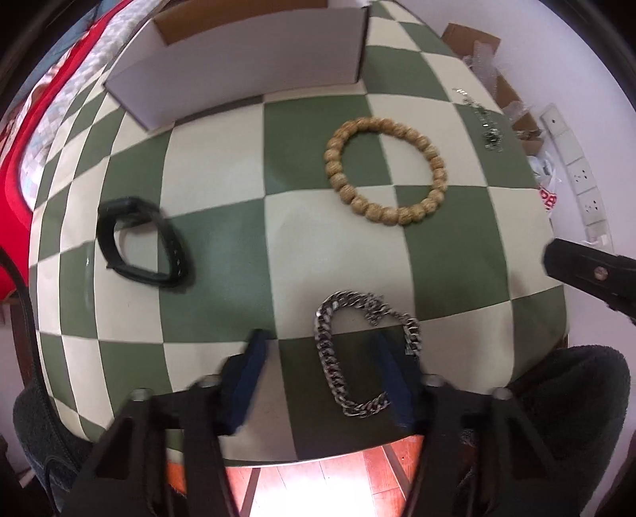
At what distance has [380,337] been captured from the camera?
0.11 meters

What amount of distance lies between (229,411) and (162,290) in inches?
3.86

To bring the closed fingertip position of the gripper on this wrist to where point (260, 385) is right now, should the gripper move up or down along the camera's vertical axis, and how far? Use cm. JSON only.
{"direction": "down", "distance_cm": 2.9}

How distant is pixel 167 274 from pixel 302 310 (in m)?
0.08

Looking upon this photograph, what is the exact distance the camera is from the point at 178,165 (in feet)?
0.45

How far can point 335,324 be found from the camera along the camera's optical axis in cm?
12.5

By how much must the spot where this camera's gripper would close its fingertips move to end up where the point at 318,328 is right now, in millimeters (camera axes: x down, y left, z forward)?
(-5, 0, -7)

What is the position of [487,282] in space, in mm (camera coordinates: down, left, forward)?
(8, -106, 127)

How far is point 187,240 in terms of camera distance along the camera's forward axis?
132mm

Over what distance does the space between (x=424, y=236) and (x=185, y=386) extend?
0.558 feet

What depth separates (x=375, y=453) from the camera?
1.674 ft

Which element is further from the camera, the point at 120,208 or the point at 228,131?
the point at 228,131

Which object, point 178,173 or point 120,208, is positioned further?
point 178,173

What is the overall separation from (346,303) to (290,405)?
65mm

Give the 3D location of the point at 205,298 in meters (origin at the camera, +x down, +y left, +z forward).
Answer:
(0.016, 0.065, 0.128)

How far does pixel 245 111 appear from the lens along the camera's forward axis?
142mm

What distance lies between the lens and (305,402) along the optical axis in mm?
121

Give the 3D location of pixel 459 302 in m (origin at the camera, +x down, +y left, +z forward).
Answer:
(0.019, -0.082, 0.126)

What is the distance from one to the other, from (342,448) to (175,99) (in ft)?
0.85

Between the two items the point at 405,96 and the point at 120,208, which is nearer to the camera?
the point at 120,208

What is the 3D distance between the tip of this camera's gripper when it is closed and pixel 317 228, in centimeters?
5.7

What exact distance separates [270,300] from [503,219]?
16.2cm

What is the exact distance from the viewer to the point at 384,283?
0.419 ft

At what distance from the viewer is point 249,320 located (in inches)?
4.97

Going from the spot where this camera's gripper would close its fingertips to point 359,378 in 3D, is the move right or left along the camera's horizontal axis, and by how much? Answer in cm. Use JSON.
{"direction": "right", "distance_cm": 2.2}
